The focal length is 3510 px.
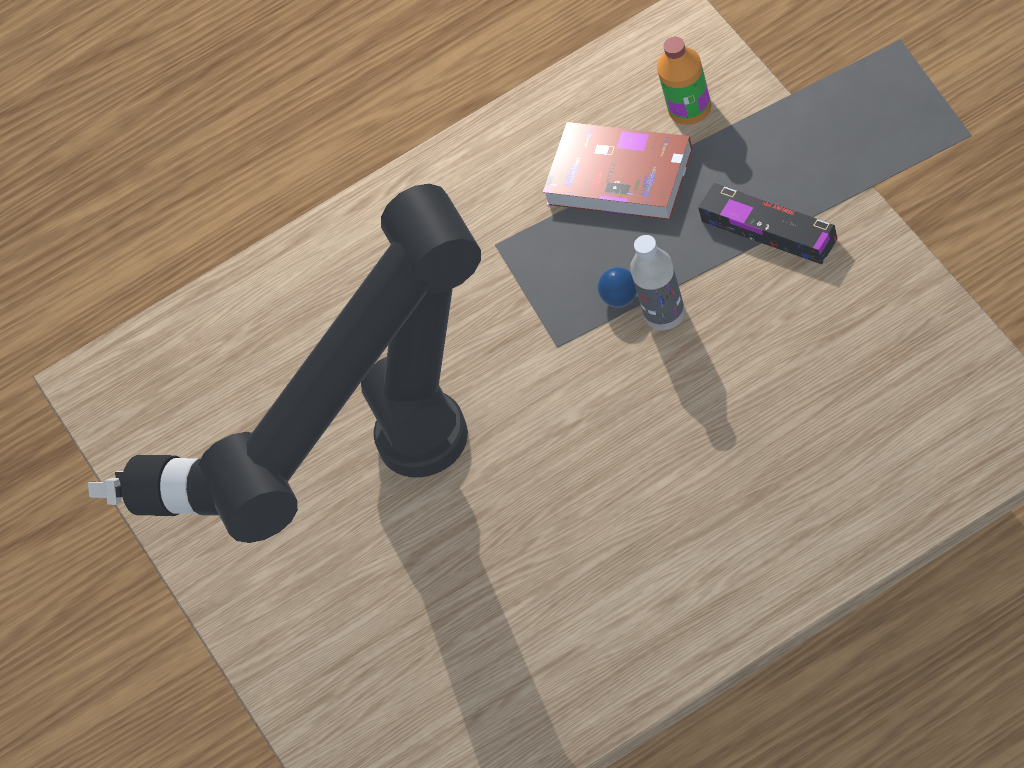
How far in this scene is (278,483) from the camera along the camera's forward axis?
14.701 feet

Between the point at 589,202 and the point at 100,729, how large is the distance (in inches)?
48.49

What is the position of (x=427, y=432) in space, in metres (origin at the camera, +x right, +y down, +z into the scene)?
(-0.115, 0.066, 4.769)

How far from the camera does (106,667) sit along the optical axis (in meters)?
5.614

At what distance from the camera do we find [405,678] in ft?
15.296

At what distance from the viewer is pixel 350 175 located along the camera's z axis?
19.917ft

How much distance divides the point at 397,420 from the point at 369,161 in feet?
4.656

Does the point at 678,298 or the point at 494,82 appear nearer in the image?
the point at 678,298

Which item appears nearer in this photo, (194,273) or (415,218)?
(415,218)

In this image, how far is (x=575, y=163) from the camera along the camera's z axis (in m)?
5.041

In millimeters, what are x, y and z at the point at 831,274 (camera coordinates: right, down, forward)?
(445, -152, 4885)

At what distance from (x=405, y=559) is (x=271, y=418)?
364 millimetres

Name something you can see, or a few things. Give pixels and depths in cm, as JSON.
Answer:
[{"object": "bottle", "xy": [683, 83], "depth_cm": 500.2}, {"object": "book", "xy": [618, 170], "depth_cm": 501.8}]

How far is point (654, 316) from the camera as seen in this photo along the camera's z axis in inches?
191.51

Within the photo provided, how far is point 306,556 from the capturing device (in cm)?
480.1

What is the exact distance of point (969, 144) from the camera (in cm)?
584.3

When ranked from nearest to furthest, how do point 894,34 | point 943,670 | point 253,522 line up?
point 253,522 → point 943,670 → point 894,34

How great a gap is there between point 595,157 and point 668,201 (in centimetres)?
13.6
